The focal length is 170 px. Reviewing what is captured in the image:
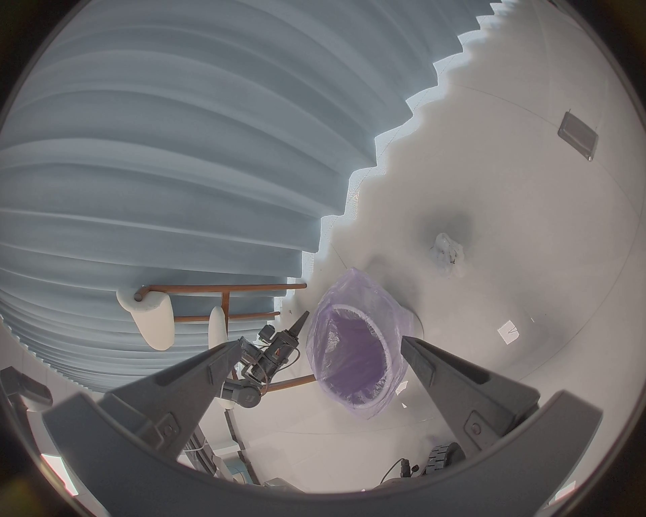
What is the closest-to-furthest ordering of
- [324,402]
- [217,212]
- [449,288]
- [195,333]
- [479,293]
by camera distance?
1. [479,293]
2. [449,288]
3. [217,212]
4. [324,402]
5. [195,333]

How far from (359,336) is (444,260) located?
27.7cm

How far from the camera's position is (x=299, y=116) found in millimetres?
391

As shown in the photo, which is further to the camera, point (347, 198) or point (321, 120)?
point (347, 198)

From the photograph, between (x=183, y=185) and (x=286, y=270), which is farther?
(x=286, y=270)

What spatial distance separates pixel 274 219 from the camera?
647mm

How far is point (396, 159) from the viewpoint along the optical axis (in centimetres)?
56.1

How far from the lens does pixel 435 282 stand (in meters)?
0.44

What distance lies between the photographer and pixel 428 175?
47.0cm

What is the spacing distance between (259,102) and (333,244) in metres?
0.60

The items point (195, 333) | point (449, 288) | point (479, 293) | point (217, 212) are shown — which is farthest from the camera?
point (195, 333)

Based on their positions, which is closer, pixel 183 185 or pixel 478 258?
pixel 478 258

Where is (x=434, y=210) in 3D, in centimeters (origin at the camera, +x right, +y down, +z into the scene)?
(32.9, -14.3, 45.3)

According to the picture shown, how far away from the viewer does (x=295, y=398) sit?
87.6cm

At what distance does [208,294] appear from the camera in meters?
0.75

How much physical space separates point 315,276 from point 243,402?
61.8cm

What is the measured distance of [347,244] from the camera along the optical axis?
721mm

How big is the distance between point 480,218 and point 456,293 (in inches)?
8.05

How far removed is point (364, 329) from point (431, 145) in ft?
1.98

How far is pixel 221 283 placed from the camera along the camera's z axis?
70.6 cm

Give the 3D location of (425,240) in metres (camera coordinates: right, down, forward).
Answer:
(0.303, -0.055, 0.470)

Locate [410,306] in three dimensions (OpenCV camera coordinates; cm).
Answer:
(26.3, 14.3, 48.6)

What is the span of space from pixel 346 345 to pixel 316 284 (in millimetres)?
468
